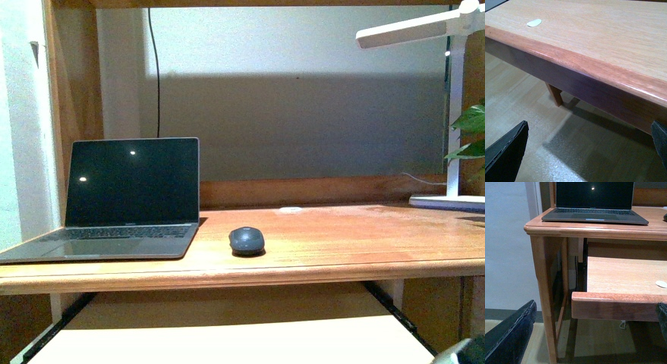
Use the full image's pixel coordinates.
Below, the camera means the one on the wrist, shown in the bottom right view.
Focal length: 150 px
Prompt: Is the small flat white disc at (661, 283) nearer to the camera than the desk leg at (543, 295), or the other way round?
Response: the small flat white disc

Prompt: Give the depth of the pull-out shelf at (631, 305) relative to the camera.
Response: approximately 24.1 centimetres

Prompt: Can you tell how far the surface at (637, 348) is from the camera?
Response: approximately 86.7 centimetres

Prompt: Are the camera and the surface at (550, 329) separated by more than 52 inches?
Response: no

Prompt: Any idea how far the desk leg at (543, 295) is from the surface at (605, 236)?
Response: approximately 28.4 centimetres

